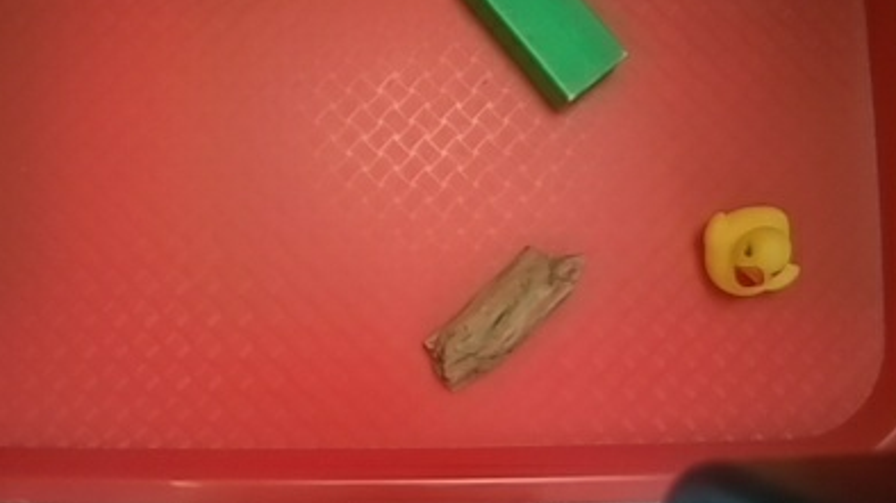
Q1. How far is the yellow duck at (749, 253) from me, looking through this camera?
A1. about 10.4 in

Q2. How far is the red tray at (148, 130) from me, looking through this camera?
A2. about 10.7 in

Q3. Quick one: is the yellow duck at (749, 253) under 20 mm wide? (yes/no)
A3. no

